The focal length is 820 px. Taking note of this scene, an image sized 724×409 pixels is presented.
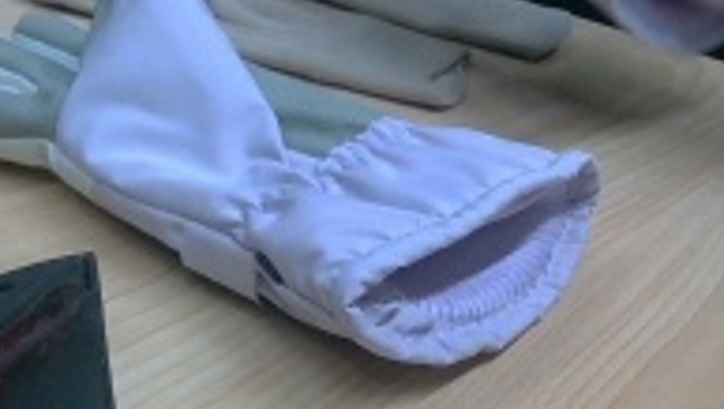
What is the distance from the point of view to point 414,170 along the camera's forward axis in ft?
0.721

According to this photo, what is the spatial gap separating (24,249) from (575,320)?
0.159 meters

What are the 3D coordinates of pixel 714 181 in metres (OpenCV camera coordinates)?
(0.144, -0.009, 0.324)

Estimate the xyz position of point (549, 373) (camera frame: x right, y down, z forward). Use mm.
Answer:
(49, 44, 207)

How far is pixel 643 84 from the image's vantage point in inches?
16.71

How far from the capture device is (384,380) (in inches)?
7.89

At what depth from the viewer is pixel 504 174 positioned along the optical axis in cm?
21.5

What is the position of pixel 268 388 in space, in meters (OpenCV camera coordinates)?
(-0.022, 0.044, 0.194)

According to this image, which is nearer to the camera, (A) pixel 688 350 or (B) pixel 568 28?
(A) pixel 688 350

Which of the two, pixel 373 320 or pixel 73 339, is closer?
pixel 73 339

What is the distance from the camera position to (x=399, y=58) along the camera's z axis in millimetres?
397

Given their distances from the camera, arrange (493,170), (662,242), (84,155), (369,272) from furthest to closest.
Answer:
(662,242), (84,155), (493,170), (369,272)

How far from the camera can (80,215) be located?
0.846 feet

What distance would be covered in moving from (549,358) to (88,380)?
0.503ft

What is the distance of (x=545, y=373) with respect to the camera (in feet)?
0.680

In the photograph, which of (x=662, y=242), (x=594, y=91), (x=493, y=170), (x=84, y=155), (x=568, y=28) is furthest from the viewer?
(x=568, y=28)

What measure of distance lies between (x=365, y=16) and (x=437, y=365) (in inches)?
12.11

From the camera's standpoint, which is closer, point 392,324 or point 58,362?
point 58,362

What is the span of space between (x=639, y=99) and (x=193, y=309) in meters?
0.273

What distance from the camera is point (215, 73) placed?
0.250 meters

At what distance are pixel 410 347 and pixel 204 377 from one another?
0.050 meters

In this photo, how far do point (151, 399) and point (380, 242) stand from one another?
64 millimetres

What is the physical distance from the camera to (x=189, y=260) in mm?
228
